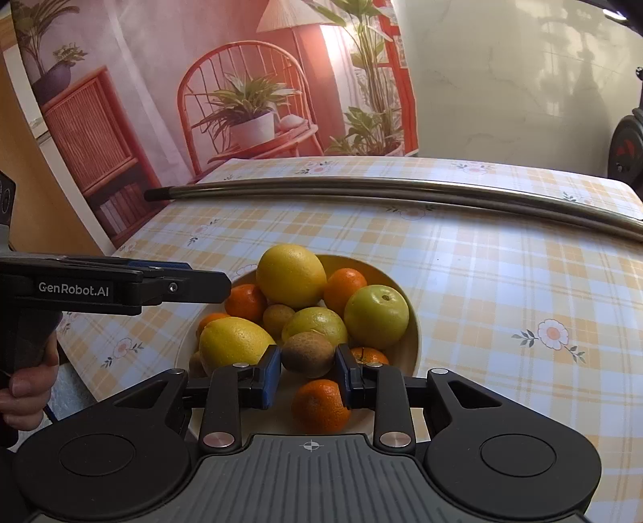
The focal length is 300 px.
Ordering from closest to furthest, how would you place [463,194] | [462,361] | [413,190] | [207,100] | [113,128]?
[462,361]
[463,194]
[413,190]
[113,128]
[207,100]

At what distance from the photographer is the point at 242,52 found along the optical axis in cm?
65.0

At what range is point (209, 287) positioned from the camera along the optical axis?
0.495 ft

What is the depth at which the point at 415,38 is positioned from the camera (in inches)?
35.59

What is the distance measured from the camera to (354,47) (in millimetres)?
793

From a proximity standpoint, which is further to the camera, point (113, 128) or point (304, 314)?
point (113, 128)

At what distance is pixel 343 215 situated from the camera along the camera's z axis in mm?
376

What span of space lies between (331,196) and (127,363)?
338mm

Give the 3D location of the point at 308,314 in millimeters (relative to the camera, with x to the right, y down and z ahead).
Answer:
(0, 23, 207)

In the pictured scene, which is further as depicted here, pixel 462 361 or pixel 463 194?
pixel 463 194

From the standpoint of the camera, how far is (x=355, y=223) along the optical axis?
1.172 ft

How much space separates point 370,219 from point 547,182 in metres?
0.293

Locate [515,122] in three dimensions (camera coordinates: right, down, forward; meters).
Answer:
(0.918, -0.701, 0.954)

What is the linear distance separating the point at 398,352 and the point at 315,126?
894mm

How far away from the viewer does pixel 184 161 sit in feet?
2.437

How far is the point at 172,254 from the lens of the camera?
421 millimetres

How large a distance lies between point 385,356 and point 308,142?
873 millimetres
